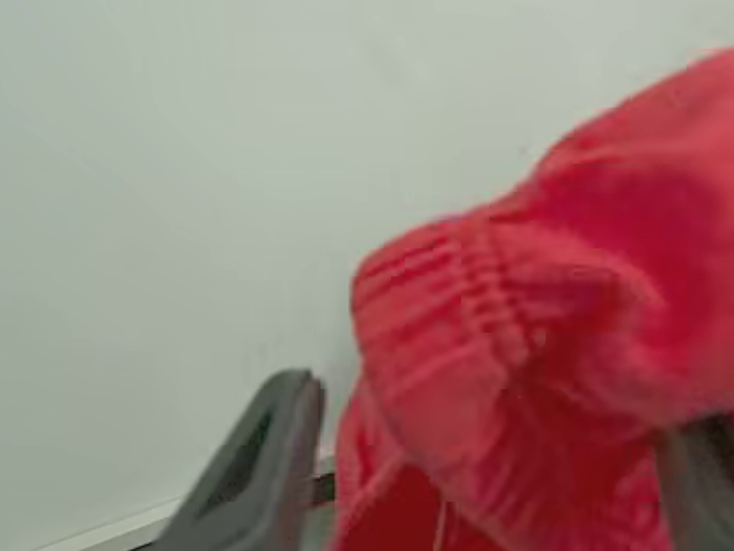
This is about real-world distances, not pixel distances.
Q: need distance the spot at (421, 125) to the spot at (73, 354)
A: 302 mm.
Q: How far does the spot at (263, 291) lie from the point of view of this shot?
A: 661 mm.
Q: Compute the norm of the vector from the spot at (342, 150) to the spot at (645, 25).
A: 320 mm.
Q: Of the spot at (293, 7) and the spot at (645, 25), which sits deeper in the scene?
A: The spot at (645, 25).
